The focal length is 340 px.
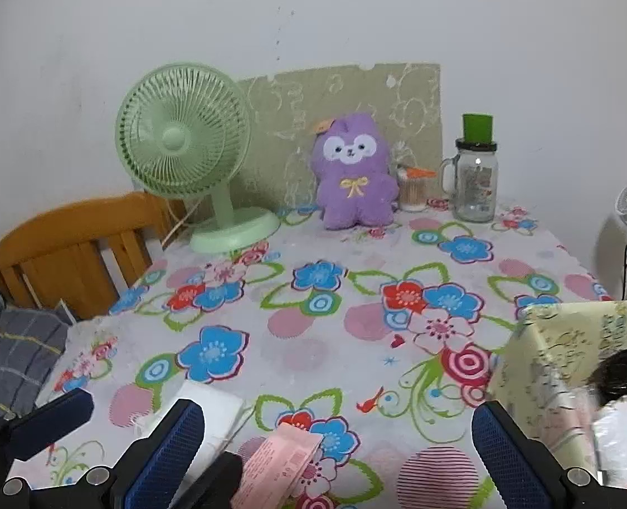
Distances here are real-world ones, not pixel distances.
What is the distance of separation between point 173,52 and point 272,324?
1.973 feet

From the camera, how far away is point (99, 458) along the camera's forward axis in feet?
0.75

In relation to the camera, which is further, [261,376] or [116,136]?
[116,136]

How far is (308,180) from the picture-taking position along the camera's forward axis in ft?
2.28

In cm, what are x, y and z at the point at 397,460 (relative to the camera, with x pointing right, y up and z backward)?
(5.9, -14.4, -20.5)

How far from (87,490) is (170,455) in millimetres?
29

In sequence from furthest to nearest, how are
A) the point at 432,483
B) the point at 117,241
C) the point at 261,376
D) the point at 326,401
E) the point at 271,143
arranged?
the point at 117,241
the point at 271,143
the point at 261,376
the point at 326,401
the point at 432,483

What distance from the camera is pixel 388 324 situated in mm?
341

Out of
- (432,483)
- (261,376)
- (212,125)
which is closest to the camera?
(432,483)

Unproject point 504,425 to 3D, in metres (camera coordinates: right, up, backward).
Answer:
(0.057, -0.049, -0.082)

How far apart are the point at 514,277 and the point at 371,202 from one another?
0.26 metres

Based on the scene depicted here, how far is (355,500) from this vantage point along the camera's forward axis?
0.18 metres

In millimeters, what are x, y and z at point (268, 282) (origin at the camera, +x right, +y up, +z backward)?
(-60, -37, -457)

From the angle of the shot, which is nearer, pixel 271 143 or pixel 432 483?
pixel 432 483

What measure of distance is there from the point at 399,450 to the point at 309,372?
11.4 centimetres

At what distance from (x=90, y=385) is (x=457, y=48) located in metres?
0.79

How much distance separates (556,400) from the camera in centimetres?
12.4

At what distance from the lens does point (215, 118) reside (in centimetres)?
44.3

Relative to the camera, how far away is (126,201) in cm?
70.1

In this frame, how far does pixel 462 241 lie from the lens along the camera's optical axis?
1.597ft

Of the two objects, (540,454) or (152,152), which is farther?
(152,152)

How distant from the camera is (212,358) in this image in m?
0.33

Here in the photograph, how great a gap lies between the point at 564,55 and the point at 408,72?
353 millimetres
